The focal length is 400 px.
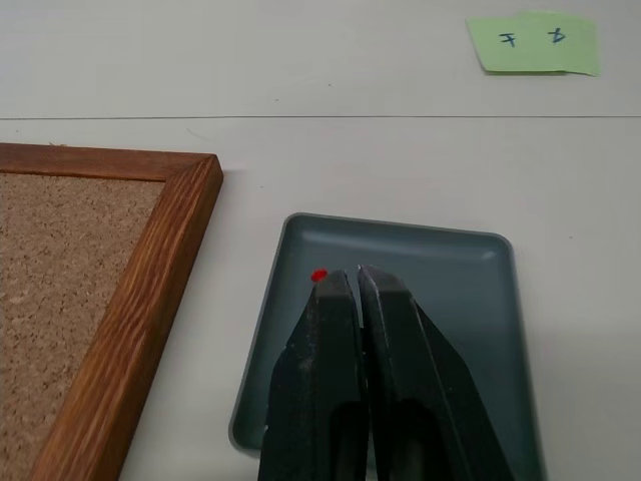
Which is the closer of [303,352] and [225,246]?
[303,352]

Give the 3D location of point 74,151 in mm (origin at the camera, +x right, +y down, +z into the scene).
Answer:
(-121, -46, 198)

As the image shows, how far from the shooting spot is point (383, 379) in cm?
6.2

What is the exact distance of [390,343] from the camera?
0.215ft

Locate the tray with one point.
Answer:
[472,291]

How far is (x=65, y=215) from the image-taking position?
6.91 inches

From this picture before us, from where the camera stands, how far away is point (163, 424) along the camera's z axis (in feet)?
0.436

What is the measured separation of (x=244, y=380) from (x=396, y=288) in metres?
0.075

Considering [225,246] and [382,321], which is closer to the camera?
[382,321]

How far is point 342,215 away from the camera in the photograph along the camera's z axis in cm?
18.8

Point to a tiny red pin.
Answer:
(317, 274)

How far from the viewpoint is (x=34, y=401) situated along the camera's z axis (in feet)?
0.421

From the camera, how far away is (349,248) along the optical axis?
171 millimetres

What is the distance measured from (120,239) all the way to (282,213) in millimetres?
72

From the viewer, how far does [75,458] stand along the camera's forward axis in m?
0.118

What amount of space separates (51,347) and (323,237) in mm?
110

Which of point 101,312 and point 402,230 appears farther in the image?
point 402,230

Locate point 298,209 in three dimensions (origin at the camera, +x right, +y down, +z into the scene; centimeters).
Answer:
(-0.7, -1.6, 19.0)

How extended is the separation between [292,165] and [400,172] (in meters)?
0.056
